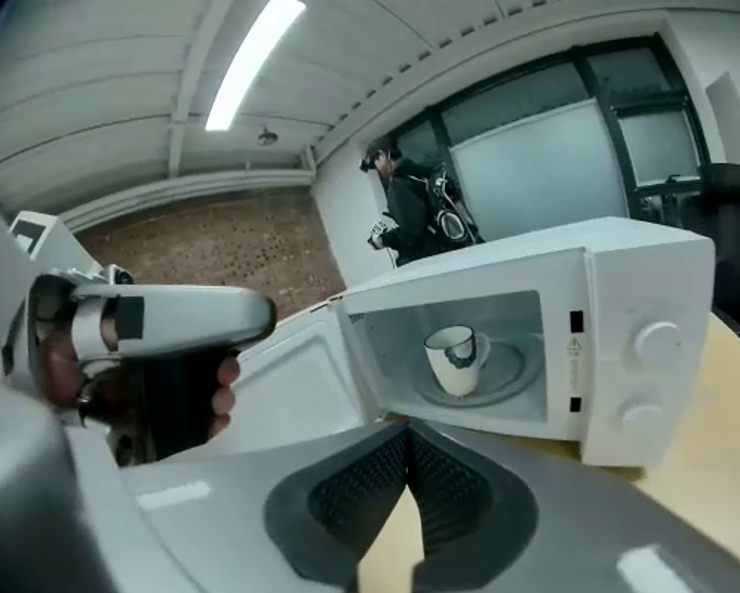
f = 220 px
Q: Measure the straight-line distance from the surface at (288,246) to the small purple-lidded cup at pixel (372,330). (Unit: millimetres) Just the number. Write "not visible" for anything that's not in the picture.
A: not visible
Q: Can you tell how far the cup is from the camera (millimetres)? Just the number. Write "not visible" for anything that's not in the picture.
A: 289
